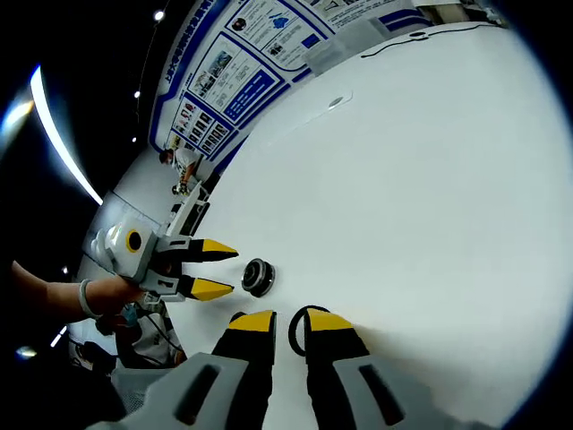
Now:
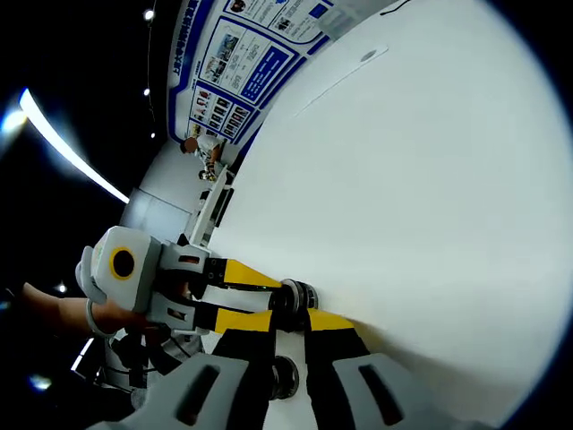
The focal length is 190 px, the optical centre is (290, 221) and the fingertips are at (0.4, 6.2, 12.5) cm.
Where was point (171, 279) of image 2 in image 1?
[163, 260]
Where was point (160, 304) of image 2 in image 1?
[153, 277]
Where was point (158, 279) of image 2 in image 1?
[152, 260]
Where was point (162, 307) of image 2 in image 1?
[154, 279]
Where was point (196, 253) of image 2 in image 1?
[182, 239]
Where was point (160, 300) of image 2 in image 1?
[153, 274]
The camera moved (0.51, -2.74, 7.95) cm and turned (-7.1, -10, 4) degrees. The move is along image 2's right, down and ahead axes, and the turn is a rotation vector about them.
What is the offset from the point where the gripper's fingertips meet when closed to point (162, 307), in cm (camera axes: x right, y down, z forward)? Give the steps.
Match in image 1: (154, 279)
Lens distortion: too large to triangulate
Depth ≈ 13.1 cm
Right of the camera ≈ -11.6 cm
Down from the camera ≈ 7.8 cm
Offset = (right, down, depth) - fingertips = (-11.6, 7.8, 13.1) - (0.4, 6.2, 12.5) = (-12.0, 1.6, 0.6) cm
Between the fingers? no
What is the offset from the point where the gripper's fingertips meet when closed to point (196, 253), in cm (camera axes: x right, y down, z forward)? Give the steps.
Match in image 1: (182, 239)
Lens distortion: large, but it mostly cancels out here
With the camera's turn undone = (182, 239) rotated by (7.1, 10, -4) degrees = (223, 221)
Disparity in y = 221 - 253 = -32 px
Pixels from centre = 221 - 221 = 0 px
Depth = (focal length × move down - pixels from centre × move ahead) / disparity = (190 × (-2.74) - 0 × 7.95) / (-32) = (-520.6 - 0) / (-32) = -520.6 / (-32) = 16.3 cm
Right of the camera ≈ -8.9 cm
Down from the camera ≈ 3.1 cm
Offset = (right, down, depth) - fingertips = (-8.9, 3.1, 16.3) - (0.4, 6.2, 12.5) = (-9.3, -3.1, 3.8) cm
Between the fingers? no
